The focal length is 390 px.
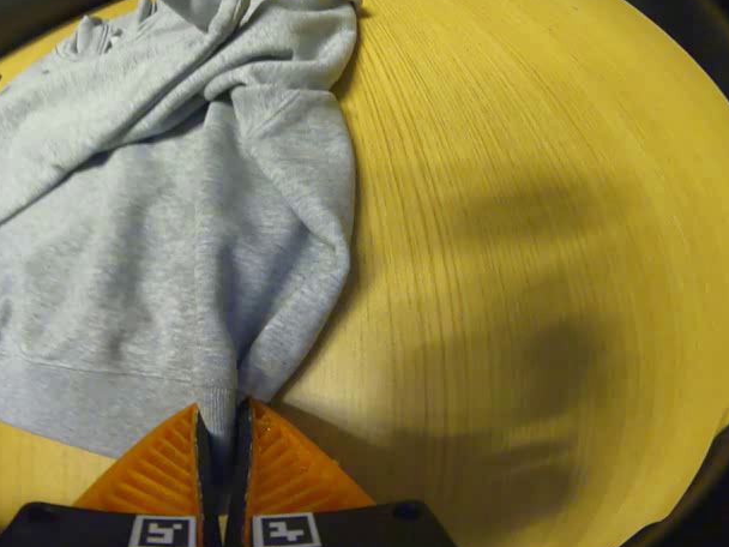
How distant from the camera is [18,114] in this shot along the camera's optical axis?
0.181m

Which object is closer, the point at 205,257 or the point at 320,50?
the point at 205,257

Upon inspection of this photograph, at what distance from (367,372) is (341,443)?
0.116 feet

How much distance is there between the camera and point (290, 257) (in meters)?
0.165

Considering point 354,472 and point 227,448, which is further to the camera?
point 354,472

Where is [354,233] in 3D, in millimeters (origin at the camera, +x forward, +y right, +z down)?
(180, -4, -21)

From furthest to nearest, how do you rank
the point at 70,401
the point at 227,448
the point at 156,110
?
1. the point at 156,110
2. the point at 70,401
3. the point at 227,448

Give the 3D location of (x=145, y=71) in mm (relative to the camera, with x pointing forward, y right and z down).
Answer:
(190, -132, -155)

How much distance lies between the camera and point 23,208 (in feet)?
0.614

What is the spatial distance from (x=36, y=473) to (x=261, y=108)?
267mm

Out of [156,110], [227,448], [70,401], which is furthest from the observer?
[156,110]

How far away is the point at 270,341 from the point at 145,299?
0.229 feet

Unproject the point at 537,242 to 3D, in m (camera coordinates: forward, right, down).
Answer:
(0.174, 0.087, -0.015)

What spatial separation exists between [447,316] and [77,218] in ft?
0.711

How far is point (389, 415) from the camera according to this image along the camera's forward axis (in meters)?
0.150

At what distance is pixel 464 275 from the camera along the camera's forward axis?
17.1 centimetres

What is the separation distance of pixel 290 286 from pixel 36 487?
0.198 m

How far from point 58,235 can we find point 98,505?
0.632 ft

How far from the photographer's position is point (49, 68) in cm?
24.7

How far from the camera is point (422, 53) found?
0.747ft

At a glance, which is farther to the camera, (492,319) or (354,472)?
(492,319)

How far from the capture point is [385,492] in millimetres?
138

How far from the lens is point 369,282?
17.1cm
